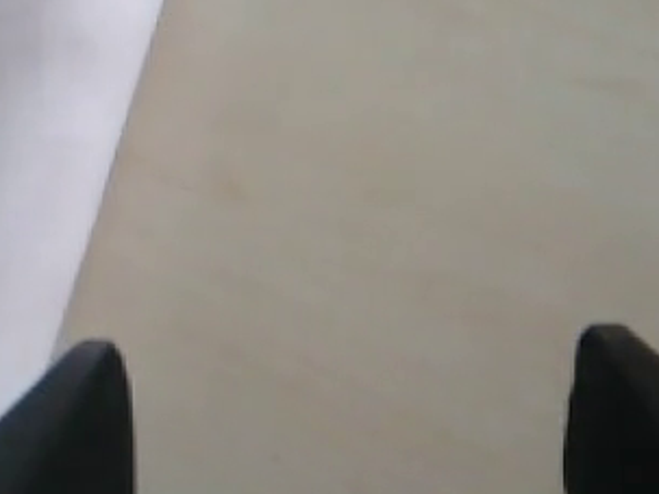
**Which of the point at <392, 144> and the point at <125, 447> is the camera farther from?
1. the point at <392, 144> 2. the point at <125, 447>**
1. the point at <392, 144>

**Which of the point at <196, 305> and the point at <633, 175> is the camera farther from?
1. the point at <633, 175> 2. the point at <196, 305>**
2. the point at <196, 305>

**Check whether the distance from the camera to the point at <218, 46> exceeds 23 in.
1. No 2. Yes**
1. No

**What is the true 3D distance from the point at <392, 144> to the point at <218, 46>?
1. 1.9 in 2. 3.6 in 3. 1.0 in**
1. 1.9 in

